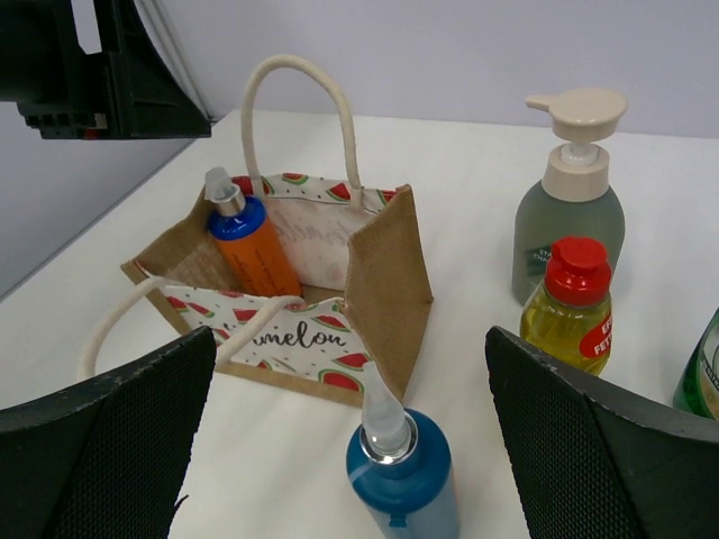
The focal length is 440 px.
please estimate depth for the blue bottle at (399, 472) -> Approx. 21.1 cm.
please estimate depth for the point at (597, 26) -> Approx. 52.7 cm.
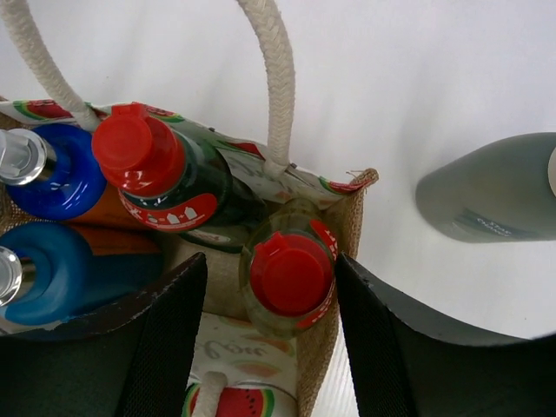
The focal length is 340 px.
please estimate depth for the green bottle at (187, 191) -> Approx. 14.4 cm.
please estimate depth for the point at (291, 181) -> Approx. 18.5 cm.
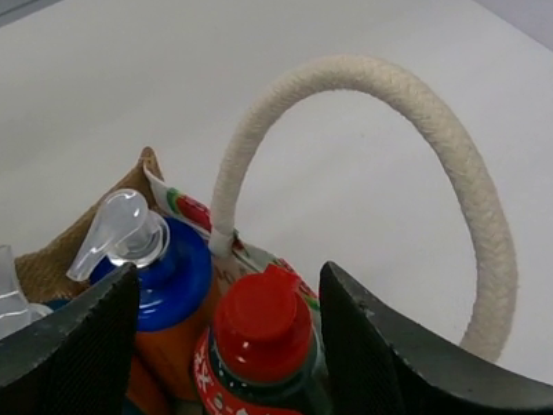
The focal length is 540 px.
please estimate depth for the round green red-capped bottle at (261, 399) -> Approx. 16.9 cm.
please estimate depth for the point at (364, 73) -> Approx. 14.5 cm.
